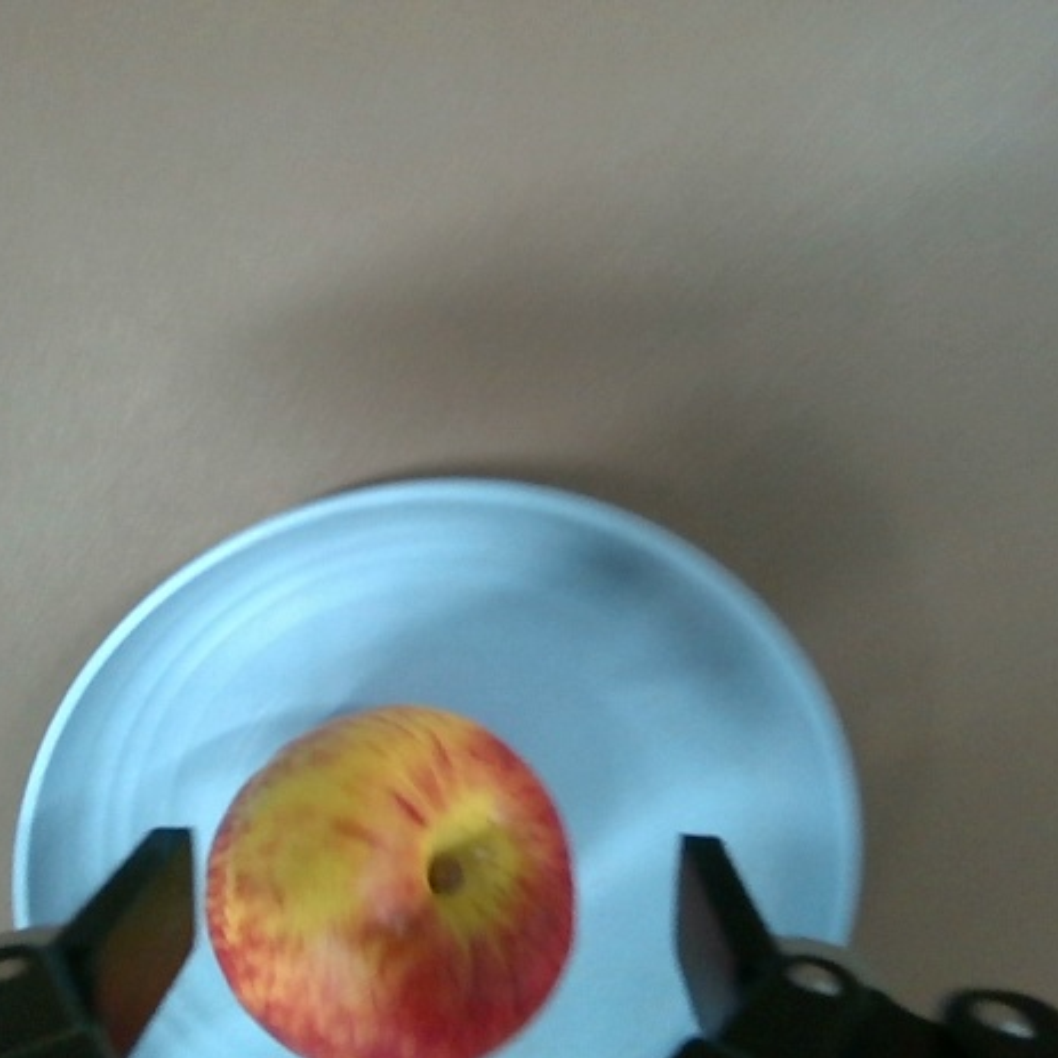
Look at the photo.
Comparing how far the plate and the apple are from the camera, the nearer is the apple.
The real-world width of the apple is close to 5.5 centimetres.
